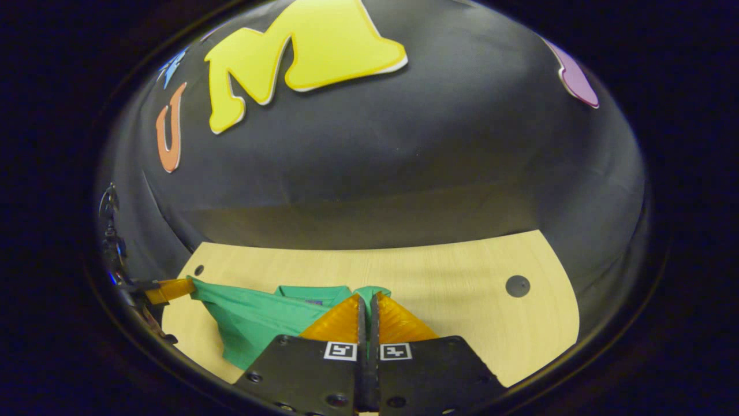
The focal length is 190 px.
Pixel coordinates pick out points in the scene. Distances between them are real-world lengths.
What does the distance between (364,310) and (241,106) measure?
33.3 centimetres

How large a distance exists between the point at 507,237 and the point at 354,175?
1.222 ft

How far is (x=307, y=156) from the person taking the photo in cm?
22.6

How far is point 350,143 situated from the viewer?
20.7cm

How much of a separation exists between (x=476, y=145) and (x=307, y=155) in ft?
0.71

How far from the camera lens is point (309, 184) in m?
0.26

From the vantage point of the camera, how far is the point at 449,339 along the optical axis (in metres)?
0.06

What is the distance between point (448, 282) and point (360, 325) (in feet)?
0.85

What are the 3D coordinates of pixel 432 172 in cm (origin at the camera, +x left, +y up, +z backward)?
(-7.9, 5.8, -22.2)

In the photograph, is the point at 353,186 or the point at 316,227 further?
the point at 316,227

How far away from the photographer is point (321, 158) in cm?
22.5

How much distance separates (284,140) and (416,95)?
179 mm

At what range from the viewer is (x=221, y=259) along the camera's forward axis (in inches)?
16.35

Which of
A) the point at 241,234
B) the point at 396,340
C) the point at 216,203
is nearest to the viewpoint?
the point at 396,340

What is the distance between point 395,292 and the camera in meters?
0.30

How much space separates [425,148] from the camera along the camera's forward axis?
19.8 centimetres

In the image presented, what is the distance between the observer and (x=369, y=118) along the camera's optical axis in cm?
18.4

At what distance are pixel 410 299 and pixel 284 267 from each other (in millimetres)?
289

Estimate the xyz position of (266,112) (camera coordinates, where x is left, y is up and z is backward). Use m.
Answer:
(0.145, 0.158, -0.191)

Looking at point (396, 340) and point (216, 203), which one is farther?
point (216, 203)

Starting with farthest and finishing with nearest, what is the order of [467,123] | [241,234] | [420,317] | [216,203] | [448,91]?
1. [241,234]
2. [216,203]
3. [420,317]
4. [467,123]
5. [448,91]

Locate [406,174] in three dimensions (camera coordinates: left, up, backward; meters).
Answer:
(-0.045, 0.055, -0.228)
